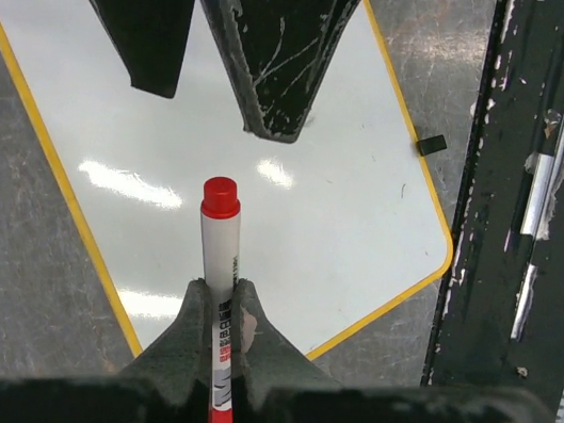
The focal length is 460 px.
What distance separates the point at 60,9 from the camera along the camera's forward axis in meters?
0.26

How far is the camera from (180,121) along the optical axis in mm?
289

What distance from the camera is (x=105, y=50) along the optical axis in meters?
0.27

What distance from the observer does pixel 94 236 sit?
259 mm

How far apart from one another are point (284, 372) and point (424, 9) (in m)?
0.41

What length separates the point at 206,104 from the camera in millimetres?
299

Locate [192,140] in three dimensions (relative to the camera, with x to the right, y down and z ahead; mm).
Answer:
(-58, -46, 293)

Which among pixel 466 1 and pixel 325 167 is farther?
pixel 466 1

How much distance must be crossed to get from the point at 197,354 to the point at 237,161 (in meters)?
0.23

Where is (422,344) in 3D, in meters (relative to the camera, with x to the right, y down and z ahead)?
(0.134, 0.129, 0.456)

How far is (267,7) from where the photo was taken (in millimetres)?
86

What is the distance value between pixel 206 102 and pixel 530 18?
28.2cm

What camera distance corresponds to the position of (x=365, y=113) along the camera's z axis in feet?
1.23

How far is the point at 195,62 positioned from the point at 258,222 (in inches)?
4.44

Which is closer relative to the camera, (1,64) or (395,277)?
(395,277)

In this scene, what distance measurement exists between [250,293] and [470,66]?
0.36 meters

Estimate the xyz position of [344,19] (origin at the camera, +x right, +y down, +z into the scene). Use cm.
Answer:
(1.3, -4.0, 10.0)

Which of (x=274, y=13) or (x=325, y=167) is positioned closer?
(x=274, y=13)

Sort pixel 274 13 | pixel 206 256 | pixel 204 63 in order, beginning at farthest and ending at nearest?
pixel 204 63, pixel 206 256, pixel 274 13

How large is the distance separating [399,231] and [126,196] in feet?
0.72

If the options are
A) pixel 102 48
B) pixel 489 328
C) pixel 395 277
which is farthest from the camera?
pixel 489 328

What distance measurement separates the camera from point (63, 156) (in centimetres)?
25.3

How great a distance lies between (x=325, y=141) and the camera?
35.2 centimetres
